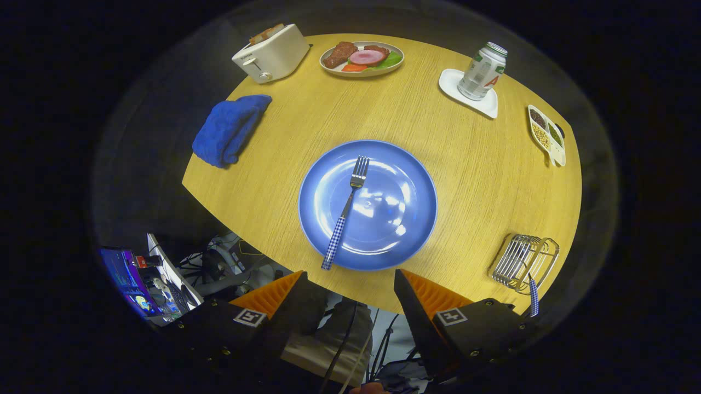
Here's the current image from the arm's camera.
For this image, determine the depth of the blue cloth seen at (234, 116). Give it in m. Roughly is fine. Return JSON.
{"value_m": 0.26}
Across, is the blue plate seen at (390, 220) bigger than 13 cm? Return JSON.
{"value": true}
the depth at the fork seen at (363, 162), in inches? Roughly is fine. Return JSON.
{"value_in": 11}
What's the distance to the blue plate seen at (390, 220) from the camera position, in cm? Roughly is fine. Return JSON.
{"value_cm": 26}
